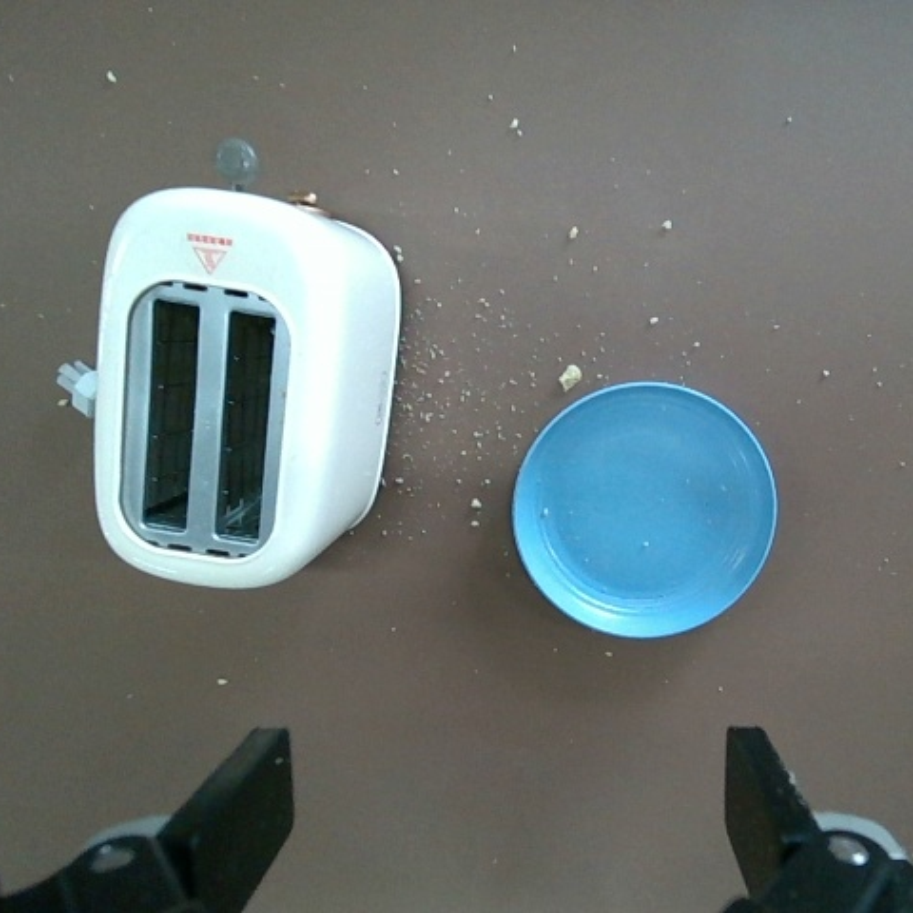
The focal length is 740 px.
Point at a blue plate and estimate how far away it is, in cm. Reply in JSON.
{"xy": [647, 485], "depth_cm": 56.7}
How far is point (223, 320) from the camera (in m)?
0.39
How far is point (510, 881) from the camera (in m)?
0.64
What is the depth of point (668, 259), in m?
0.54
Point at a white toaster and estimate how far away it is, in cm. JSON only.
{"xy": [250, 309], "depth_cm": 39.1}
